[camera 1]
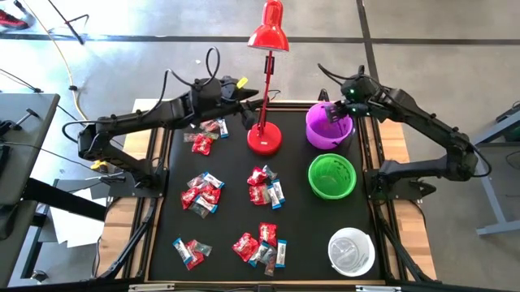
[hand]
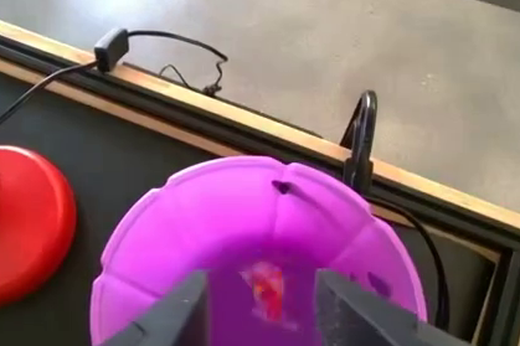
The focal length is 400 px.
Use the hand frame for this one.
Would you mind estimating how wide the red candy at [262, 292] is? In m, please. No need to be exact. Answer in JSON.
{"estimate_m": 0.03}
